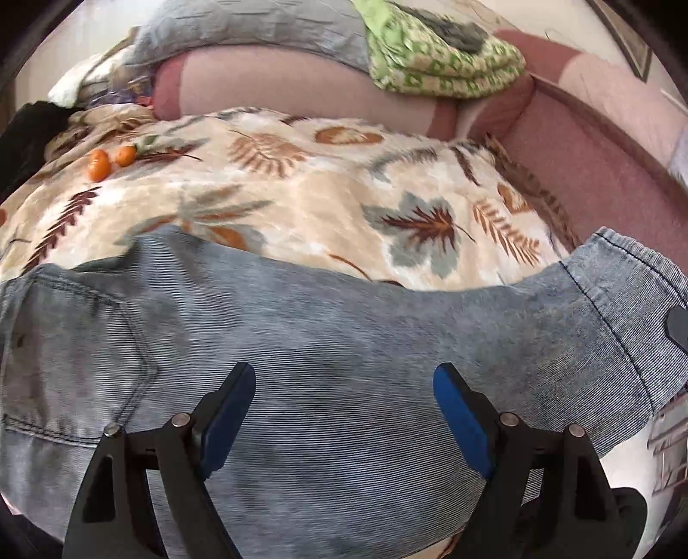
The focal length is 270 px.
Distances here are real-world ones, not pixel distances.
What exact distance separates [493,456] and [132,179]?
1.354 ft

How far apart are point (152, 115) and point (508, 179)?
2.999 ft

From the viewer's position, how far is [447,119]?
569mm

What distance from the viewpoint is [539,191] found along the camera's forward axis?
48.8 cm

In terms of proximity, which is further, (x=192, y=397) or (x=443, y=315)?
(x=443, y=315)

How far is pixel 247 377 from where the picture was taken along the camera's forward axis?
0.330ft

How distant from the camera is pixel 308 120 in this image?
0.469m

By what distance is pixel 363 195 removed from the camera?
29.0 cm

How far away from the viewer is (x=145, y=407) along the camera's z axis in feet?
0.362

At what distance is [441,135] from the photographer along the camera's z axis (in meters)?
0.599

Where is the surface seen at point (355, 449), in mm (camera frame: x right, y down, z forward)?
(7, 86, 129)

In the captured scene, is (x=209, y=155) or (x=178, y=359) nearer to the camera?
(x=178, y=359)

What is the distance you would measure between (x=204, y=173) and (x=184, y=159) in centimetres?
6.3

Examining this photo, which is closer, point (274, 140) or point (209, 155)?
point (209, 155)

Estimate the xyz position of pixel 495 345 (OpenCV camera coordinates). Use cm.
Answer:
(12.7, 4.2, 19.1)

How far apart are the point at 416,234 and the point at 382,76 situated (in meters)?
0.427

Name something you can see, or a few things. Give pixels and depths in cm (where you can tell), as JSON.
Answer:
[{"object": "folded green blanket", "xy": [438, 64]}, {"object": "grey quilt", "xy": [257, 26]}, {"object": "leaf-print blanket", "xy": [300, 193], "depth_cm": 26.5}]

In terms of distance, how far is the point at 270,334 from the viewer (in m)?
0.164
